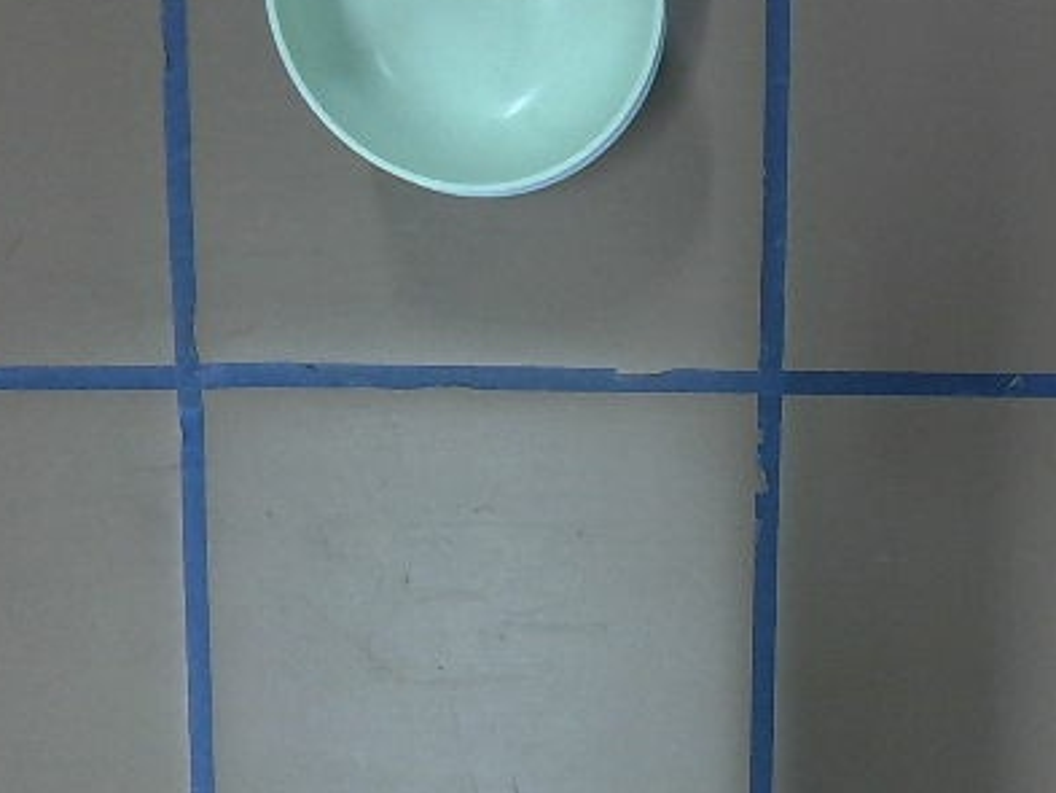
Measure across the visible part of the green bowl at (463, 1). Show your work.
Actual span: about 13.9 cm
Opposite edges: (272, 24), (662, 24)
Span in pixels = 662 - 272 = 390 px
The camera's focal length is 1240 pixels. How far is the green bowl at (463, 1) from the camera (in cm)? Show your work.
Depth = focal length * actual span / span in pixels = 1240 * 13.9 / 390 = 44.2 cm
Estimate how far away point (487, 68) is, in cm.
49.5
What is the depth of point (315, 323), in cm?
51.4
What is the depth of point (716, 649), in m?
0.53
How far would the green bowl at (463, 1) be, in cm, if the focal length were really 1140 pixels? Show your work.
Depth = focal length * actual span / span in pixels = 1140 * 13.9 / 390 = 40.6 cm
